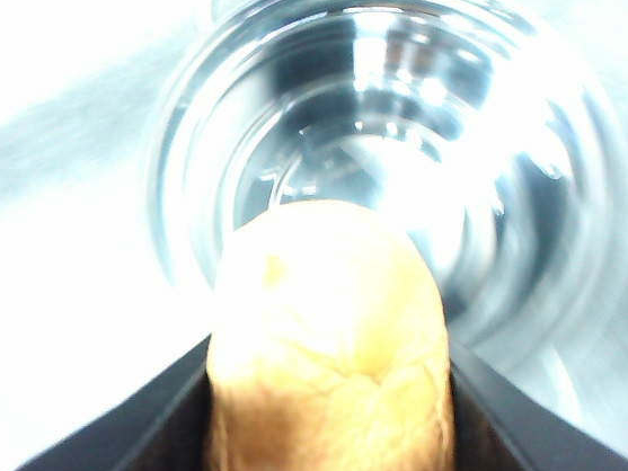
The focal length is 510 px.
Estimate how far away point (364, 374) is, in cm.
8.6
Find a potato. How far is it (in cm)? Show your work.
Pixel: (326, 347)
Edge pixels: (209, 347), (448, 347)
Span in pixels = 448 - 209 = 239 px
True span ≈ 4.4 cm
Distance from the camera = focal length * true span / span in pixels = 510 * 4.4 / 239 = 9.4 cm
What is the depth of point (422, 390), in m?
0.087
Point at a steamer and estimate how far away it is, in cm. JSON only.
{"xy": [407, 156], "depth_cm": 34.0}
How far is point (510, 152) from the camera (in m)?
0.283
